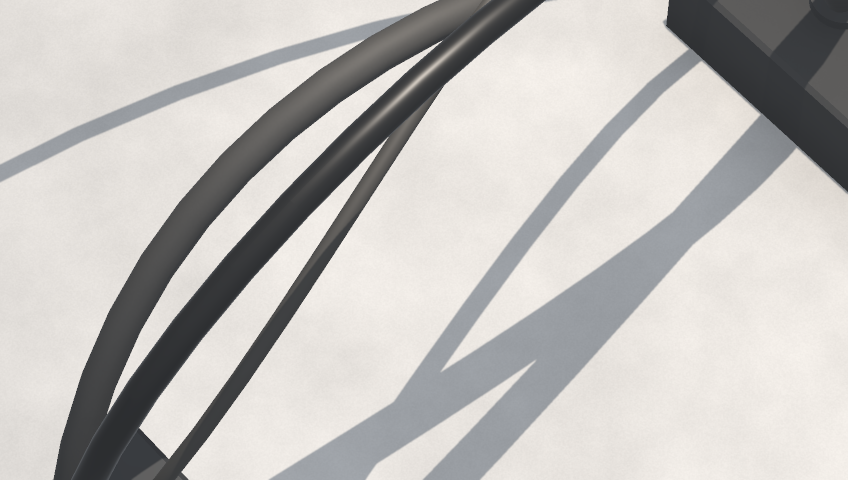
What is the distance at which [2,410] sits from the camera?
52.21 inches

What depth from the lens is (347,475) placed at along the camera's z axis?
1313 mm

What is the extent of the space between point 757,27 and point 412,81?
13.36 inches

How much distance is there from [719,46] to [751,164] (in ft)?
0.157

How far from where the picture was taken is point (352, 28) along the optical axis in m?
1.399

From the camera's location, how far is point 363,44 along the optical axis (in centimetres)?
108.3

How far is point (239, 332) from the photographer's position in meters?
1.340

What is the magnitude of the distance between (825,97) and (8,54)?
1.065ft

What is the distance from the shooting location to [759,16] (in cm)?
134.5

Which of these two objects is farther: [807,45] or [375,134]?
[807,45]

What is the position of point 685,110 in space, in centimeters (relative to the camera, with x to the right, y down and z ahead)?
(10.3, -5.1, 138.1)

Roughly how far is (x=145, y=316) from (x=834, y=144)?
349 millimetres

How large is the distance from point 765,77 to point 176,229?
344 mm

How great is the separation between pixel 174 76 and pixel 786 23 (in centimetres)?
24.3

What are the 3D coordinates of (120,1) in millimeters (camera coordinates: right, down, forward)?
(-122, -96, 1406)

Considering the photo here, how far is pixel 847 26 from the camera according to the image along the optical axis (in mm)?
1340

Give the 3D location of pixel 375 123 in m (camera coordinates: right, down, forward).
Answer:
(-0.014, -0.034, 1.028)

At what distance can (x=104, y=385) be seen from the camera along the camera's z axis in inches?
43.95

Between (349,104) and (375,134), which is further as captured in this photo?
(349,104)

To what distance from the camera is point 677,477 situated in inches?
51.64
